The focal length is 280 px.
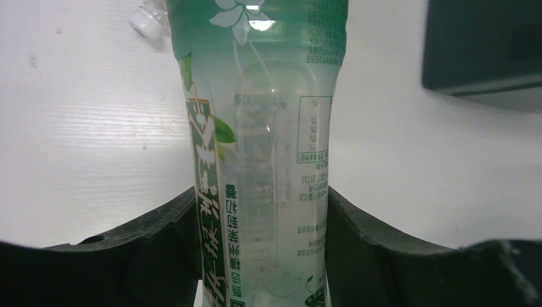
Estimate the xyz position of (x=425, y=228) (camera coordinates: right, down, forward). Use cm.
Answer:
(22.4, 10.6, 40.9)

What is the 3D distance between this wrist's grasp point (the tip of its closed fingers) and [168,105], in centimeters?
19.7

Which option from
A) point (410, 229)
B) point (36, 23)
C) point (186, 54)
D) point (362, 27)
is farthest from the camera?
point (410, 229)

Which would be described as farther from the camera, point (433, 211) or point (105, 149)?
point (433, 211)

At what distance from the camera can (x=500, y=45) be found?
0.290 metres

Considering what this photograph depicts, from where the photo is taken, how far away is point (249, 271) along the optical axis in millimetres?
92

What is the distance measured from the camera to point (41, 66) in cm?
26.1

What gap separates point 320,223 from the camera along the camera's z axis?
0.098 meters

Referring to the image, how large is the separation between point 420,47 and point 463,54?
0.231ft

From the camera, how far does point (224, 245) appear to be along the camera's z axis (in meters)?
0.092

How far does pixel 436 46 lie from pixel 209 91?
15.61 inches

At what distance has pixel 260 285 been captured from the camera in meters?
0.093

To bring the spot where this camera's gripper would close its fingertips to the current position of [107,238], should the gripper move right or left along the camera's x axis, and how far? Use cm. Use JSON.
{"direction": "left", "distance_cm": 4.1}

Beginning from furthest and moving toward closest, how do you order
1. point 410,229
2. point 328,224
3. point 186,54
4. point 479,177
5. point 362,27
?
1. point 479,177
2. point 410,229
3. point 362,27
4. point 328,224
5. point 186,54

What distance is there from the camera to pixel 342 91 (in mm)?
358

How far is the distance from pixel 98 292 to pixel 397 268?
0.059 meters

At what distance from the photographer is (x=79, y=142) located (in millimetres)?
273

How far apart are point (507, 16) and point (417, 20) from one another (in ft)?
0.394

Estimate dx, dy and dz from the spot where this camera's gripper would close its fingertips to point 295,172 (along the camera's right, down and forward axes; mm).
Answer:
(11, -12, -62)

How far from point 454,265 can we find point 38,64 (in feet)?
1.144

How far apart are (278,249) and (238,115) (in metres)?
0.046

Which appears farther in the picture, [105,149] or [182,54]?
[105,149]

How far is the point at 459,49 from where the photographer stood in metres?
0.337

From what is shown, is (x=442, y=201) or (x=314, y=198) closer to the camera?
(x=314, y=198)

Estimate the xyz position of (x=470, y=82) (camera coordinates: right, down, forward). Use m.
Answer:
(0.233, -0.089, 0.326)

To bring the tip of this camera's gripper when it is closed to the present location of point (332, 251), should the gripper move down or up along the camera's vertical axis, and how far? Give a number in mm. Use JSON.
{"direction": "down", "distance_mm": 20}

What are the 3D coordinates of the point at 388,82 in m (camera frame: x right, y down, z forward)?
(0.155, -0.101, 0.378)
